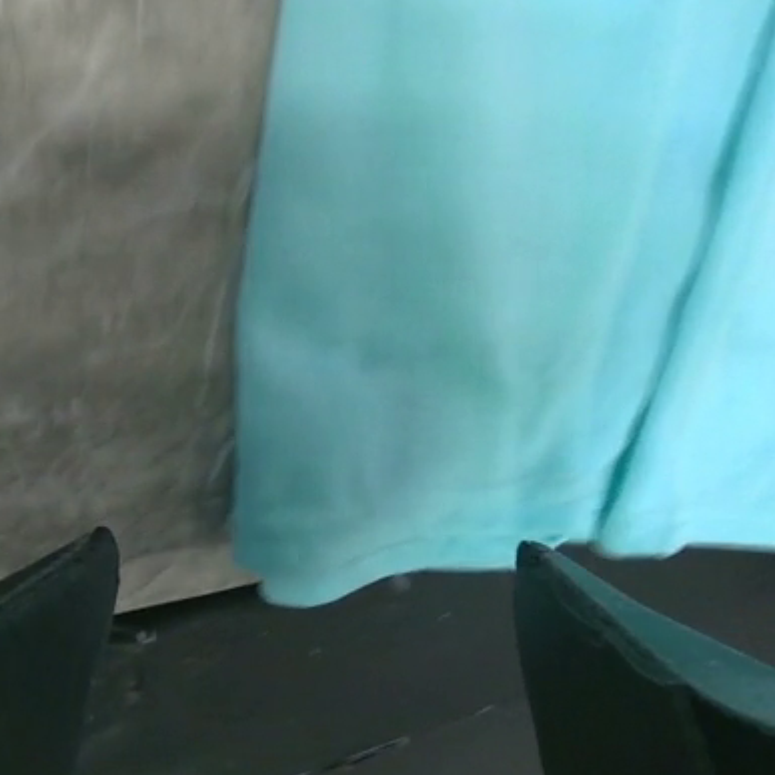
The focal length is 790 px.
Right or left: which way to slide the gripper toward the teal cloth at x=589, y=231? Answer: Right.
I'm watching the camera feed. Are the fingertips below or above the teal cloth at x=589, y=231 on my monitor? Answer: Below.
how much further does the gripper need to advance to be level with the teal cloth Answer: 9.4 centimeters.
